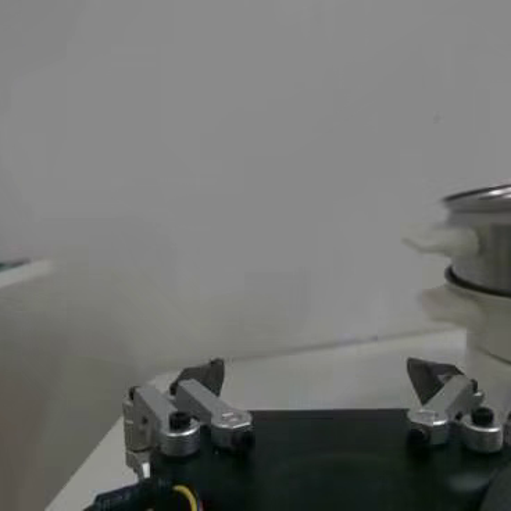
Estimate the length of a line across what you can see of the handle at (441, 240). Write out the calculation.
Real size: about 6.4 cm
Edges: (404, 238), (479, 244)
Apparent size = sqrt((479 - 404)^2 + (244 - 238)^2) = 75 px
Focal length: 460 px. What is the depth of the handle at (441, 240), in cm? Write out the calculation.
Depth = focal length * real size / apparent size = 460 * 6.4 / 75 = 39.3 cm
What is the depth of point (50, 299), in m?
0.72
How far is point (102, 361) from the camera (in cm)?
74.1
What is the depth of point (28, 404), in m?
0.75
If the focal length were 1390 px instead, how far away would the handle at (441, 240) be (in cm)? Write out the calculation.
Depth = focal length * real size / apparent size = 1390 * 6.4 / 75 = 118.6 cm
